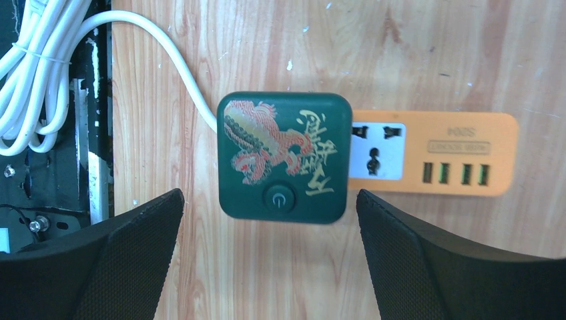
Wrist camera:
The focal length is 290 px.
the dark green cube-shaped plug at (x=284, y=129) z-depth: 116 mm.
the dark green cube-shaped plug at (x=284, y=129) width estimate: 54 mm.
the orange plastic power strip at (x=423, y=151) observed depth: 169 mm.
